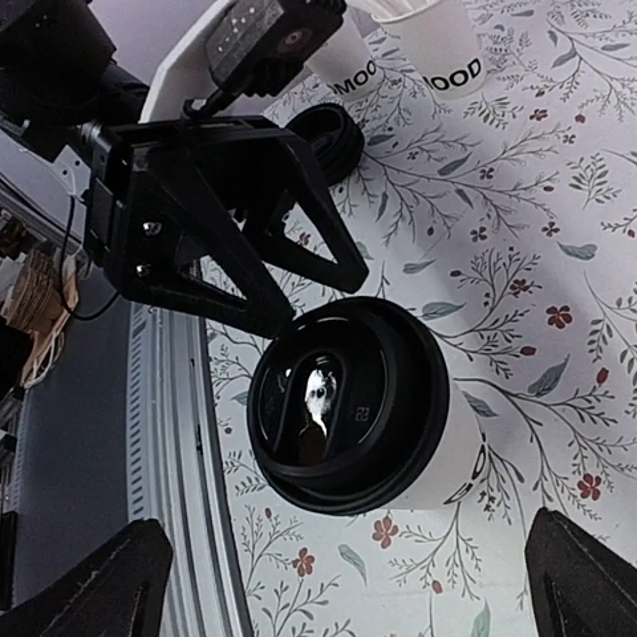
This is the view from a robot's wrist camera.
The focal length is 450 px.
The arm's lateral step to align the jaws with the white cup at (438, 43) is 4 inches right.
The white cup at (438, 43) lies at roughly 14 inches from the camera.
